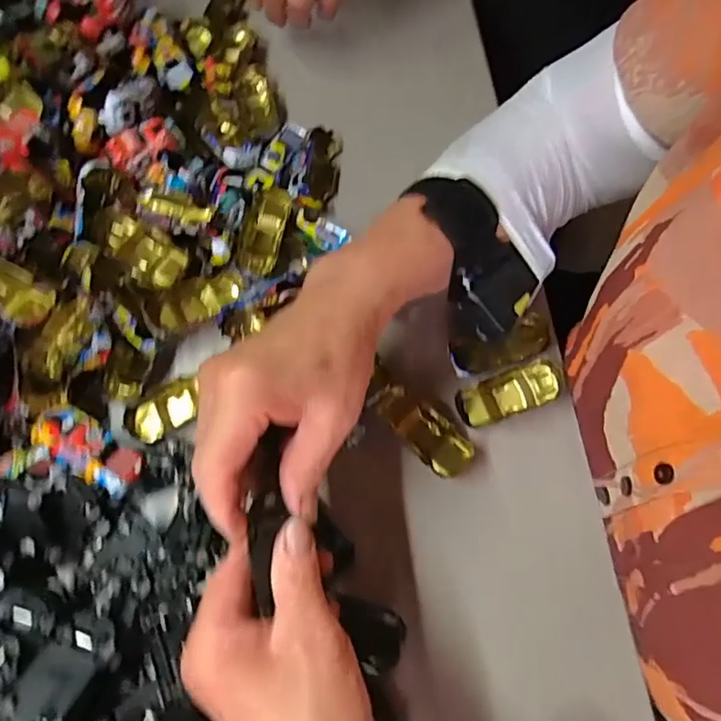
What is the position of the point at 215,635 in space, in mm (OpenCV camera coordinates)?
(-60, 114, 234)

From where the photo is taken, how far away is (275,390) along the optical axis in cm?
24.7

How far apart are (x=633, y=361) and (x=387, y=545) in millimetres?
169

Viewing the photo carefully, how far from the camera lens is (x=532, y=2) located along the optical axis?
1.377 feet

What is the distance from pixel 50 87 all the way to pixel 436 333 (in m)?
0.30

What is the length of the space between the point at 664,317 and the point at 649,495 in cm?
8.2

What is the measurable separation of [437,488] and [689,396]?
0.481 ft

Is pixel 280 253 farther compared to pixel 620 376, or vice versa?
pixel 280 253

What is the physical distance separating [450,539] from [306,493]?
10.9 centimetres

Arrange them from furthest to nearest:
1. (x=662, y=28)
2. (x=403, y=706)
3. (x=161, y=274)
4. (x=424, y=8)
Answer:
(x=424, y=8), (x=161, y=274), (x=403, y=706), (x=662, y=28)

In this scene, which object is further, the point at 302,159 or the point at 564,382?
the point at 302,159

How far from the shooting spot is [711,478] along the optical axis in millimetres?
229

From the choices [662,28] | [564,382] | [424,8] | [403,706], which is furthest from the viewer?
[424,8]

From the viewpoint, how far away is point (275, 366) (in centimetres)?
24.7

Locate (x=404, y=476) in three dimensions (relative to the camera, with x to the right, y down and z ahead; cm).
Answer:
(2.6, 6.9, 33.7)

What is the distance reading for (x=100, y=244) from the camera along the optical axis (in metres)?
0.37

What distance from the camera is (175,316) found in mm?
378

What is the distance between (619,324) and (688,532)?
9.6cm

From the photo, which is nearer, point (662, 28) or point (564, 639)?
point (662, 28)

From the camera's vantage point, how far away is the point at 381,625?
0.31 m

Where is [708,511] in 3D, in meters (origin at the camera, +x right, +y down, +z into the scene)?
(0.140, 0.061, 0.227)

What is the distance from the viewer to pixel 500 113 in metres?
0.35
